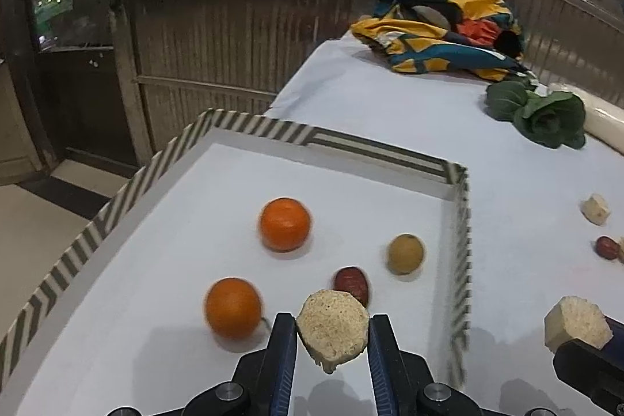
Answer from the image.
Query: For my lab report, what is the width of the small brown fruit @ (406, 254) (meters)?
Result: about 0.026 m
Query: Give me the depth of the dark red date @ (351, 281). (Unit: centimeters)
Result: about 20.1 cm
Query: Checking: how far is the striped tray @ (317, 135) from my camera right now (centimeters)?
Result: about 28.0 cm
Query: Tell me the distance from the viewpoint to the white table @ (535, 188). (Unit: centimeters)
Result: about 32.2 cm
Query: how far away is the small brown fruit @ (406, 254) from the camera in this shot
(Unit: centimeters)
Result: about 21.7 cm
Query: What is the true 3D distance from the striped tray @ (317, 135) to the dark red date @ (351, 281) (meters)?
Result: about 0.136 m
